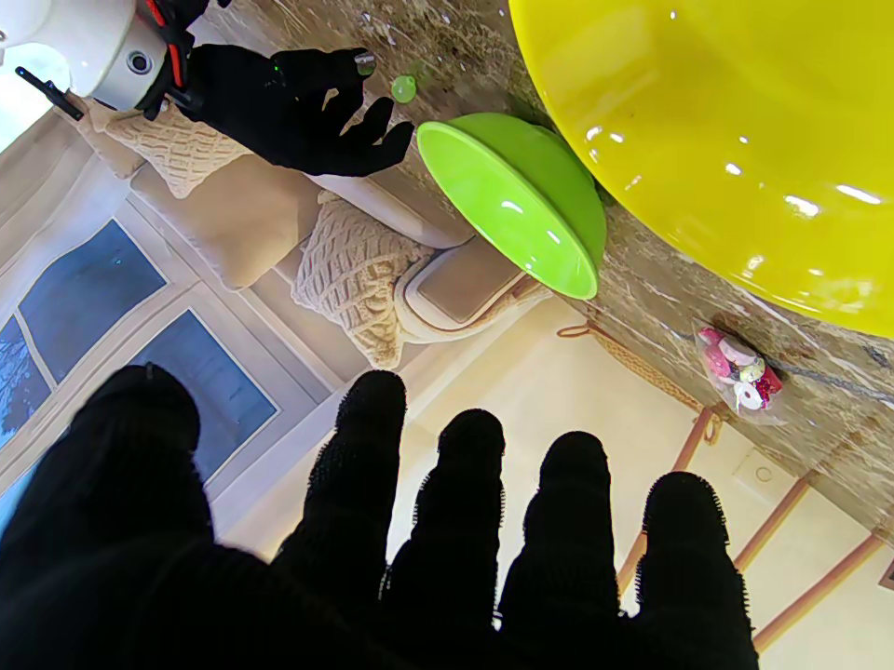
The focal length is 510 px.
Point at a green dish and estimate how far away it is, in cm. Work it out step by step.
Position in the image: (505, 168)
Endpoints: (457, 119), (598, 270)
Size in the image = √((598 − 457)² + (270 − 119)²) = 207 px
True size ≈ 11.0 cm
Depth = focal length × true size / size in the image = 510 × 11.0 / 207 = 27.1 cm
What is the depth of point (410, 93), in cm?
38.1
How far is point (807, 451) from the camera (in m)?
0.396
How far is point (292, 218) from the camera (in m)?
0.729
